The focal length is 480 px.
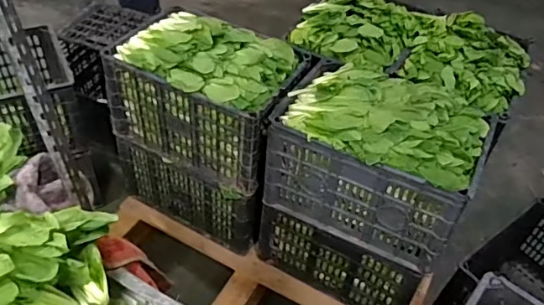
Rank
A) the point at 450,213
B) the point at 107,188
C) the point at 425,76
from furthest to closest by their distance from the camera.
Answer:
the point at 107,188 → the point at 425,76 → the point at 450,213

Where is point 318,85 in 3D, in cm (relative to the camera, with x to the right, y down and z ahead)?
(11.6, -16.9, 120.4)

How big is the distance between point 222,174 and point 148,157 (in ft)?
0.890

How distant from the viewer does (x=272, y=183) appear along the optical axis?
126.1 cm

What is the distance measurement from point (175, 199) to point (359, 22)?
2.566 feet

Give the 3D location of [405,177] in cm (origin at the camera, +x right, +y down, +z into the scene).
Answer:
(28.7, 5.3, 103.5)

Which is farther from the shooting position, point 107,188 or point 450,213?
point 107,188

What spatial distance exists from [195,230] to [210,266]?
0.156 m

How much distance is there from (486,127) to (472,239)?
59.3 centimetres

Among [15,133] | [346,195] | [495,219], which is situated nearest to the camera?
[15,133]

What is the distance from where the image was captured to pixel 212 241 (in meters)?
1.548

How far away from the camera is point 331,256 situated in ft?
4.406

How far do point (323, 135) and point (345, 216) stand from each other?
0.791 ft

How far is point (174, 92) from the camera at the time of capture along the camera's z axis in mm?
1225

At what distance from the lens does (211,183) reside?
1352mm

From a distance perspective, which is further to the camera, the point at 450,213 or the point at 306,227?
the point at 306,227

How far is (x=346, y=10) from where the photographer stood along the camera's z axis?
4.811 ft

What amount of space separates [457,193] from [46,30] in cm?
131.2

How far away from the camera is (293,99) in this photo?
121.4 centimetres

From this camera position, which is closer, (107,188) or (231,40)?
(231,40)

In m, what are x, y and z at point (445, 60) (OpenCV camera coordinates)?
(0.482, -0.256, 1.336)

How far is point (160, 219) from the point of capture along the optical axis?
1589 mm

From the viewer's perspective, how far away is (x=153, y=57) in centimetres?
122.0
